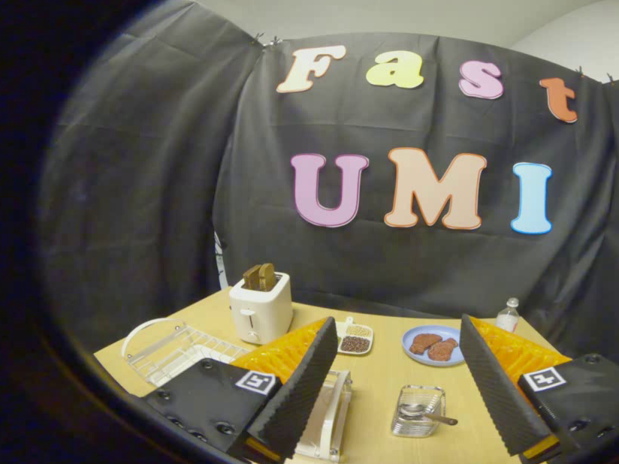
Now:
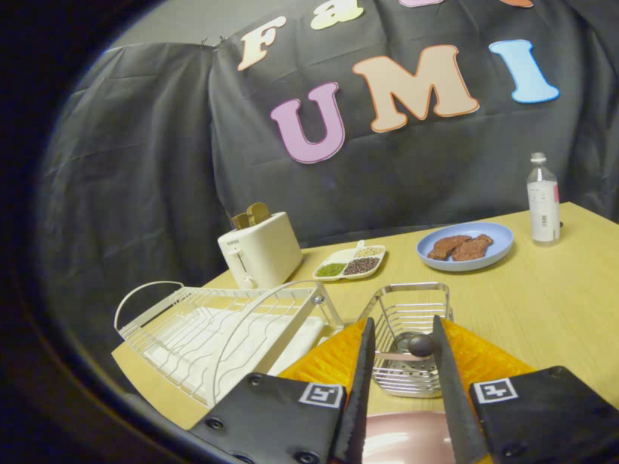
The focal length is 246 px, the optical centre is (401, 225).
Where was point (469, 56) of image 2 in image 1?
[493, 174]
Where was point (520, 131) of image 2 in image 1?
[505, 256]
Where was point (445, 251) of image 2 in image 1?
[422, 347]
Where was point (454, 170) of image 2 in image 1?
[438, 271]
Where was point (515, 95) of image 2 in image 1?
[514, 223]
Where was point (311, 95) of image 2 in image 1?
[338, 161]
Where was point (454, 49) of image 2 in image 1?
[483, 162]
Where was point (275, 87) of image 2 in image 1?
[306, 131]
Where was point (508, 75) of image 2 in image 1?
[516, 200]
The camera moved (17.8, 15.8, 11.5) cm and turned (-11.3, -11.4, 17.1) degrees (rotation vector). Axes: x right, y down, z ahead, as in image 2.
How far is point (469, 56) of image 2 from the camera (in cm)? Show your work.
Match in image 1: (493, 174)
Lens distortion: too large to triangulate
Depth: about 63.6 cm
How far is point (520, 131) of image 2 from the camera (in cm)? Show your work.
Match in image 1: (505, 256)
Lens distortion: too large to triangulate
Depth: about 69.0 cm
